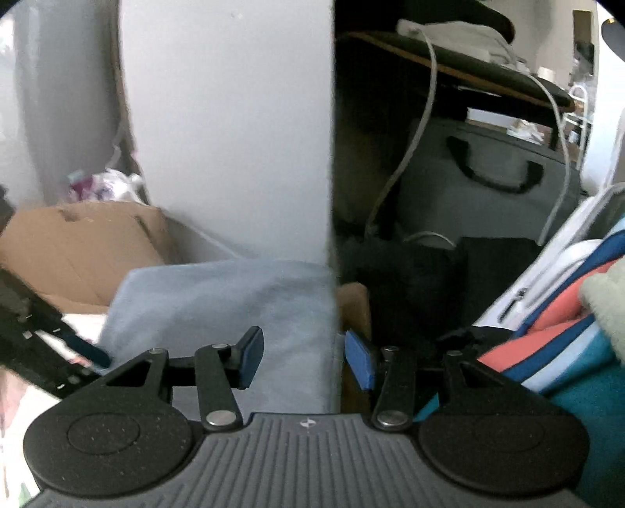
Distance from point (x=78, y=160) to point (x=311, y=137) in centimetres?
roughly 54.9 cm
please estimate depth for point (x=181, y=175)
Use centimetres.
roughly 31.2 cm
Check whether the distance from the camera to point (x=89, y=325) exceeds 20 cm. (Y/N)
Y
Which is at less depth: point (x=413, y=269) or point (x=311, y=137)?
point (x=311, y=137)
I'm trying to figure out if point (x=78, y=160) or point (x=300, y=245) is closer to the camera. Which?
point (x=300, y=245)
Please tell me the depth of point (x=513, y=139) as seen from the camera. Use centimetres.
roughly 39.3 cm
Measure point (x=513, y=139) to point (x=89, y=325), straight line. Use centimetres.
roughly 84.5 cm
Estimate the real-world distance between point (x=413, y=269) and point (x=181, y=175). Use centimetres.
roughly 30.7 cm
